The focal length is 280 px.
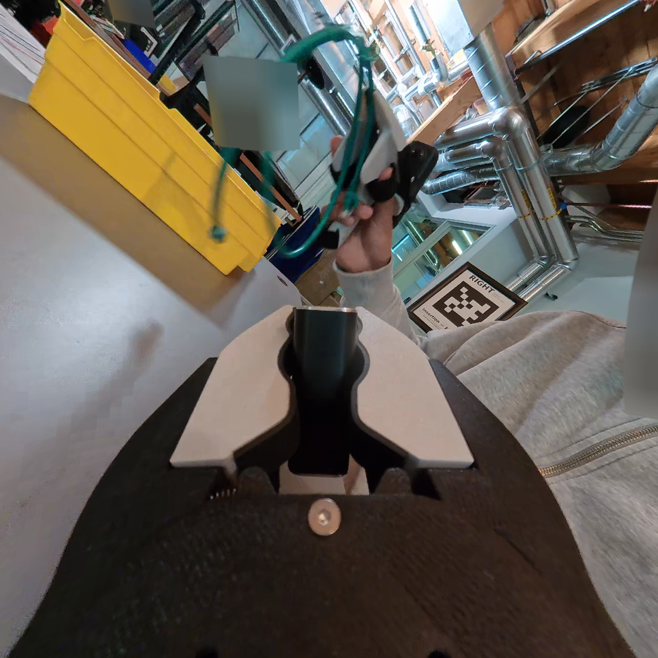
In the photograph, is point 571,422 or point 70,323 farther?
point 571,422

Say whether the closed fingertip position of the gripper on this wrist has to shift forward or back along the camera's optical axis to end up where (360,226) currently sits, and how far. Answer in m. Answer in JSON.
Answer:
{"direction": "forward", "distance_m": 0.200}

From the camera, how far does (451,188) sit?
3609 millimetres

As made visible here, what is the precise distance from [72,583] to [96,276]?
20.9 cm

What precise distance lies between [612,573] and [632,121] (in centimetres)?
265.0

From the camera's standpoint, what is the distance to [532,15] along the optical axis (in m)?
2.389

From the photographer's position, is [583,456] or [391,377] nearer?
[391,377]

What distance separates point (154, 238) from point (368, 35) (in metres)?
4.945

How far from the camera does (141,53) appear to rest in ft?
10.345

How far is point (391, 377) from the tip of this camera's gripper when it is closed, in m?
0.067

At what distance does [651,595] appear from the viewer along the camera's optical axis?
0.173 metres

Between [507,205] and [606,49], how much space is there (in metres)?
1.290

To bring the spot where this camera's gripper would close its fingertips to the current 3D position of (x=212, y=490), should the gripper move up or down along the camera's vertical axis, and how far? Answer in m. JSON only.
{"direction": "down", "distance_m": 0.043}

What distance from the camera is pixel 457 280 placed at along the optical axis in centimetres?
100.0

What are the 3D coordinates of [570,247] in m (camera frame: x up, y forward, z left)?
(0.772, 2.628, -2.295)

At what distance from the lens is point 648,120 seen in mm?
1639

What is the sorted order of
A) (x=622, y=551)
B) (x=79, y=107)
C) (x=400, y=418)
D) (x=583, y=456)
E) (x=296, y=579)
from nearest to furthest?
(x=296, y=579)
(x=400, y=418)
(x=622, y=551)
(x=583, y=456)
(x=79, y=107)

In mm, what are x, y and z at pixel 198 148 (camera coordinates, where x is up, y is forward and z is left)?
(210, 321, 152)

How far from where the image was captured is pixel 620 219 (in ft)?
8.712

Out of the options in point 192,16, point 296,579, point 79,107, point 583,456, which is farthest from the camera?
point 192,16

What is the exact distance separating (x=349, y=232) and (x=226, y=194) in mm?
161

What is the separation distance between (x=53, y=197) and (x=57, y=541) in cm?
25.2

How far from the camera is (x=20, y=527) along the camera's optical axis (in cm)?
8.9

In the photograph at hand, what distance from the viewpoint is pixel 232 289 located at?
378 mm

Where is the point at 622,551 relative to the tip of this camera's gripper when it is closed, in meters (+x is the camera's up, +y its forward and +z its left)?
(-0.163, 0.047, -0.204)

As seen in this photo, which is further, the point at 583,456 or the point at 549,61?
the point at 549,61

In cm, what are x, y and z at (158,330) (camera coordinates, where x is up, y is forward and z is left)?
(-0.1, 20.5, 12.7)
